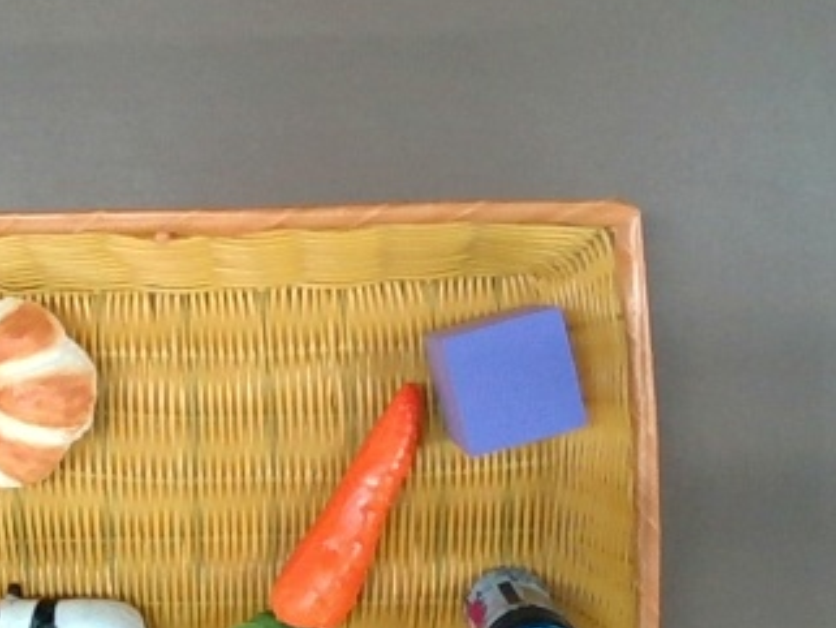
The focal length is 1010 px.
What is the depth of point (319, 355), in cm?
55.0
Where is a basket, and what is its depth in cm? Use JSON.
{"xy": [248, 340], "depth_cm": 54.8}
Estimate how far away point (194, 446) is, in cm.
55.4
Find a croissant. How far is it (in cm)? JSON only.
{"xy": [35, 373], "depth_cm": 50.1}
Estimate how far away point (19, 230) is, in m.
0.485
